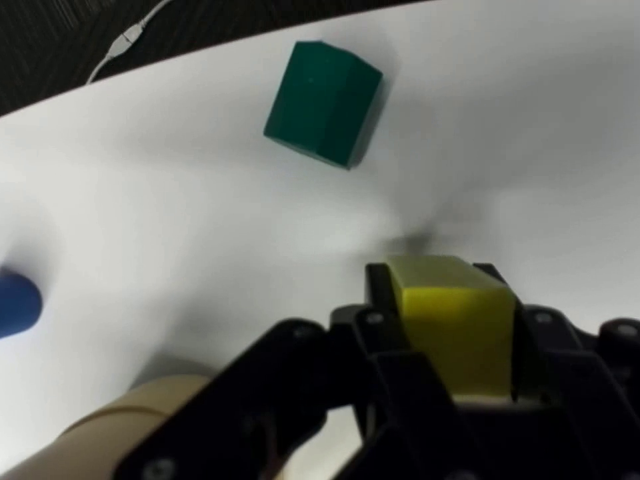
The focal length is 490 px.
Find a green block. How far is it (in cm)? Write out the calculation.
Pixel: (323, 99)
Endpoints: (305, 154), (342, 50)
Apparent span = √((342 - 305)² + (154 - 50)²) = 110 px
Actual span ≈ 4.2 cm
Distance from the camera = focal length · actual span / apparent span = 490 · 4.2 / 110 = 18.7 cm
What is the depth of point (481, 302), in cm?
13.3
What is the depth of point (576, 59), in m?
0.21
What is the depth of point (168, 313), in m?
0.24
